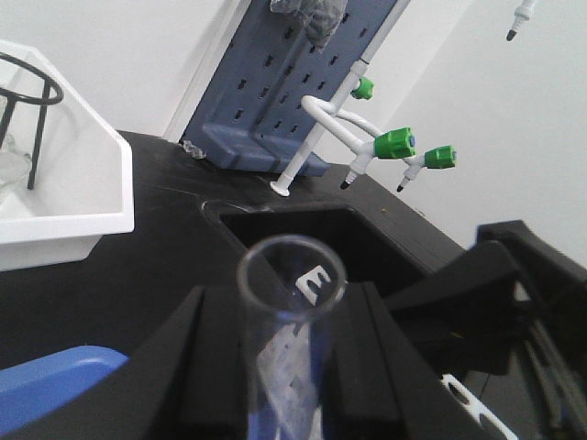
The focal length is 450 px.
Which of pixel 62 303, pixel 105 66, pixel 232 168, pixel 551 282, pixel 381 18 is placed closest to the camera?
pixel 551 282

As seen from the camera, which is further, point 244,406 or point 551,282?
point 551,282

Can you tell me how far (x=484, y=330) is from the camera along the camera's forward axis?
0.168m

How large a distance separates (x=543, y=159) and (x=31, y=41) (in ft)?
3.938

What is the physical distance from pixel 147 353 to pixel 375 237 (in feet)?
3.174

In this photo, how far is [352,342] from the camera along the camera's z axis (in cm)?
8.9

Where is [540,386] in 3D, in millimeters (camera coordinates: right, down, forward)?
(96, 69, 168)

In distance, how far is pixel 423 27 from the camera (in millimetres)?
1234

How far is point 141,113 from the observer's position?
72.5 cm

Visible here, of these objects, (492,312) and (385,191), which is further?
(385,191)

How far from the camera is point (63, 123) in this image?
430 millimetres

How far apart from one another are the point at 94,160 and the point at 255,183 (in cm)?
44.5

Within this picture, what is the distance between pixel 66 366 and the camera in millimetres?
288

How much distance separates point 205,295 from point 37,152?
398 mm

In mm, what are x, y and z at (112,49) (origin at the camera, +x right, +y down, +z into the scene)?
(-233, -207, 617)

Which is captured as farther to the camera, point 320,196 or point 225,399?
point 320,196

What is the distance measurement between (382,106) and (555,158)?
0.485 m

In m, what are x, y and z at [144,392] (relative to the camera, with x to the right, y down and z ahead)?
(-0.022, 0.030, 0.071)

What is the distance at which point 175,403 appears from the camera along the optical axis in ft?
0.241

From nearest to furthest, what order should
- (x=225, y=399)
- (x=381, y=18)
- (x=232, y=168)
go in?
(x=225, y=399)
(x=232, y=168)
(x=381, y=18)

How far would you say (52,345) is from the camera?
33.4 cm

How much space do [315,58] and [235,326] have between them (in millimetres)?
872

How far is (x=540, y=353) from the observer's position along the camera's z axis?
16.7 cm
